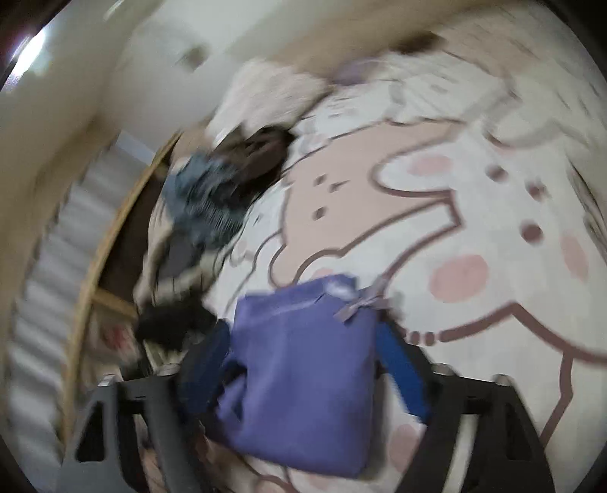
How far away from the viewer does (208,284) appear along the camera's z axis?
0.551 meters

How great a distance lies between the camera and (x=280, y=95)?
0.607 m

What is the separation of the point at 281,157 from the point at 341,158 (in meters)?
0.210

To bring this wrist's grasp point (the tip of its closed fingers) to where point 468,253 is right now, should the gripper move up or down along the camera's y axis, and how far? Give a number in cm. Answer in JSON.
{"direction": "up", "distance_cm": 4.3}

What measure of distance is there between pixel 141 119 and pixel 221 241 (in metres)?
1.218

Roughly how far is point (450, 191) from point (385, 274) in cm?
12.7

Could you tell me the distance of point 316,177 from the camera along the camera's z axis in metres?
0.435

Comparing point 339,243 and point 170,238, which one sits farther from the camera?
point 170,238

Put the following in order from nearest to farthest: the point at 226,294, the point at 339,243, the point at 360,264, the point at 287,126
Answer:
the point at 360,264 < the point at 339,243 < the point at 226,294 < the point at 287,126

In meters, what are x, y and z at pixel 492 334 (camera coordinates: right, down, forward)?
(0.154, 0.061, 0.141)

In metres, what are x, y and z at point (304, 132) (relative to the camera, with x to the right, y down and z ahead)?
(-0.005, -0.355, 0.583)

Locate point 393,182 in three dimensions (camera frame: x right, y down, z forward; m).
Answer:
(0.121, -0.108, 0.297)

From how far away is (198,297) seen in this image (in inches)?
21.86

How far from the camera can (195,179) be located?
0.511m

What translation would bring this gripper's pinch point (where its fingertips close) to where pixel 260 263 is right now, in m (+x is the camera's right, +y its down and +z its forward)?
(-0.087, -0.031, 0.307)

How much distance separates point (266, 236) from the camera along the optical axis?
469mm

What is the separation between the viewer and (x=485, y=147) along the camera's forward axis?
0.206 m

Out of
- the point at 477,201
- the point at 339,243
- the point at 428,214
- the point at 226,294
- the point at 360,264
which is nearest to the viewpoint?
the point at 477,201

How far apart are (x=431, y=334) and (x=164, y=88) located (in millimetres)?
1500

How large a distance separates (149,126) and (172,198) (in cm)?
104.7

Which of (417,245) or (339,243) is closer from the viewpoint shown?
(417,245)

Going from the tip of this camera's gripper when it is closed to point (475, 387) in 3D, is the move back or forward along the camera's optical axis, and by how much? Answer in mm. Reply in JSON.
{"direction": "back", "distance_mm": 72}

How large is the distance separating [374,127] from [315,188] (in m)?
0.168

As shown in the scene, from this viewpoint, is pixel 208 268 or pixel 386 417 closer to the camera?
pixel 386 417

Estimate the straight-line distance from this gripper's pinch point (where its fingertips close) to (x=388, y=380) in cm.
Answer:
12.2

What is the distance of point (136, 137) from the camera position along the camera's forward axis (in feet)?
3.519

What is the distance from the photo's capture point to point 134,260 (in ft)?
2.482
